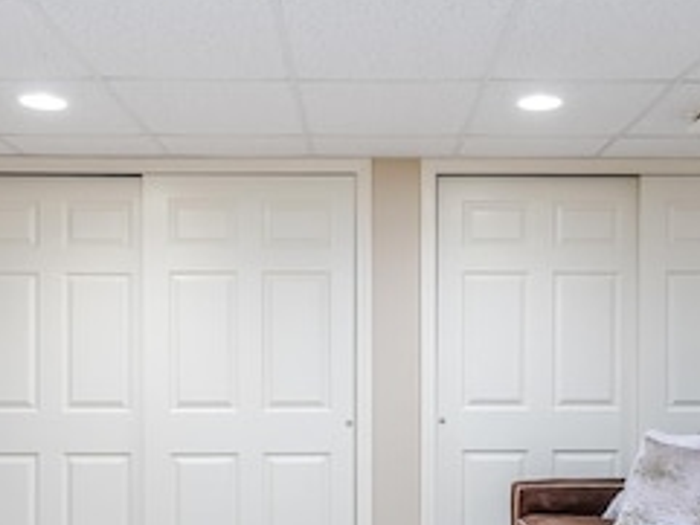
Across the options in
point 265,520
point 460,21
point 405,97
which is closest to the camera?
point 460,21

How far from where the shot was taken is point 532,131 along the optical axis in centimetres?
352

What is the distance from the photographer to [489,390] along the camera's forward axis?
3.89m

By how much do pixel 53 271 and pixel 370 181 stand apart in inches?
60.6

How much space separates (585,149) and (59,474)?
2.84 meters

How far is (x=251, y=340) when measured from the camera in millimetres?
3958

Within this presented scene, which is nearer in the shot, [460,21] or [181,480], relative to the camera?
[460,21]

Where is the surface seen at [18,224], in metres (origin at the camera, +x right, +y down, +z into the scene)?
(-1.53, -0.15, 4.07)

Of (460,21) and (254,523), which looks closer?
(460,21)

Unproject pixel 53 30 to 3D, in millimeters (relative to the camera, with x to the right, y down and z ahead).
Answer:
(-834, -637, 2571)

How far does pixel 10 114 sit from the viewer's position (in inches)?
134

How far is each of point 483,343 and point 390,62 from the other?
1621mm

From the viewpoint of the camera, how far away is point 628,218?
4.00 meters

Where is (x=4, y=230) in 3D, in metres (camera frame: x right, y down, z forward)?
(-1.60, -0.12, 4.07)

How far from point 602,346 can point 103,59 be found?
2.48m

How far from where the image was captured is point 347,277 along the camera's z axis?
398cm

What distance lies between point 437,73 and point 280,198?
54.0 inches

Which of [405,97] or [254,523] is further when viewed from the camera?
[254,523]

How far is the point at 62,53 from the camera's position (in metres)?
2.75

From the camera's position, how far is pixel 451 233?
399 centimetres

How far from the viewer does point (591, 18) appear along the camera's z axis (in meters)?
2.41

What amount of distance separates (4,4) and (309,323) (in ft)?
6.47

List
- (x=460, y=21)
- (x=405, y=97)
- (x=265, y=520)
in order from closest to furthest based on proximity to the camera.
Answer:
(x=460, y=21)
(x=405, y=97)
(x=265, y=520)
